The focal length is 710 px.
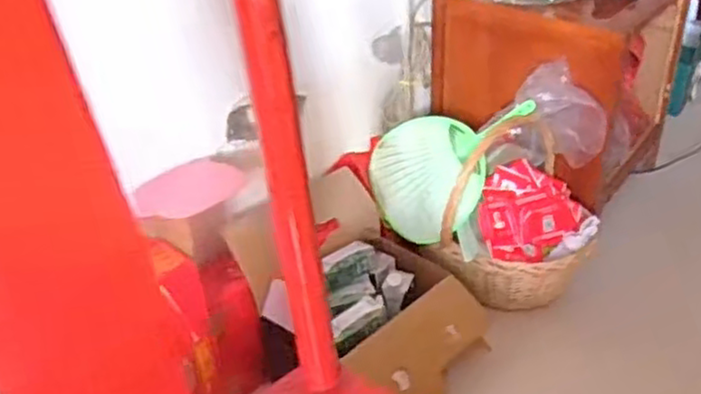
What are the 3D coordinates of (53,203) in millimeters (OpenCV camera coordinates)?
(-167, 5, 474)

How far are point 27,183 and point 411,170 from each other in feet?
3.304

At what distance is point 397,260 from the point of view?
1290 mm

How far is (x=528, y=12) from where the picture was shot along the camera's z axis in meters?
1.383

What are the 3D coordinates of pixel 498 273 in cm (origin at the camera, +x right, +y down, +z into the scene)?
(27.0, 13.6, 125.8)

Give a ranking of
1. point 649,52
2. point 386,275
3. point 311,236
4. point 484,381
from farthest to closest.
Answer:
point 649,52 → point 386,275 → point 484,381 → point 311,236

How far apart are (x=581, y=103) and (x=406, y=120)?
1.203 ft

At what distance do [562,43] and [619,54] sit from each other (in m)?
0.116

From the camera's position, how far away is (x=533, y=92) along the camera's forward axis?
134.7cm

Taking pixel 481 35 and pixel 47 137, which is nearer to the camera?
pixel 47 137

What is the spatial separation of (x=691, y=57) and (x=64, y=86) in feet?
6.594

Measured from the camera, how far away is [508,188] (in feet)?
4.495

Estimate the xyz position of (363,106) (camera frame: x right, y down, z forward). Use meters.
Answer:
(0.037, -0.177, 1.441)

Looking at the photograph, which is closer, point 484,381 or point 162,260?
point 162,260

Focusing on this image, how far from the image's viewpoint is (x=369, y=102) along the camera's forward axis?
4.755 ft

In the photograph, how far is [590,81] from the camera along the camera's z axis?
1.317 metres

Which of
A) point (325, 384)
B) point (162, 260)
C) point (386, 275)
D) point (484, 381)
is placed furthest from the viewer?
point (386, 275)

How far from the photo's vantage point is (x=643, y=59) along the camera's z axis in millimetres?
1646

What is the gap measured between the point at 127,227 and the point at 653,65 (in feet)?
4.884

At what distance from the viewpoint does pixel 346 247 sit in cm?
126.0

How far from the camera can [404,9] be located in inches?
55.22

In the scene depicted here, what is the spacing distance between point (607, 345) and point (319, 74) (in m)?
0.694

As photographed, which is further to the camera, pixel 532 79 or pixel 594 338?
pixel 532 79
